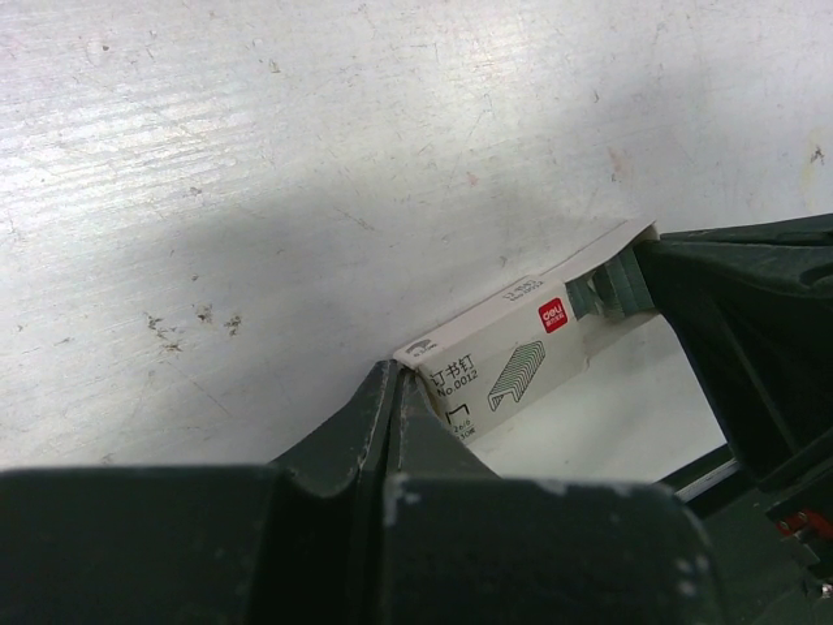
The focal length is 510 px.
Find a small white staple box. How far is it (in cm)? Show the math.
Pixel: (521, 352)
Opposite edges: (518, 282), (572, 376)
Apparent size = √((572 − 518)² + (376 − 282)²) = 108 px
Physical size ≈ 3.3 cm
Distance = focal length × physical size / apparent size = 510 × 3.3 / 108 = 15.6 cm
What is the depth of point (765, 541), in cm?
23.8
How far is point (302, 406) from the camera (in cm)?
14.5
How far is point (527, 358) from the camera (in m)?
0.149
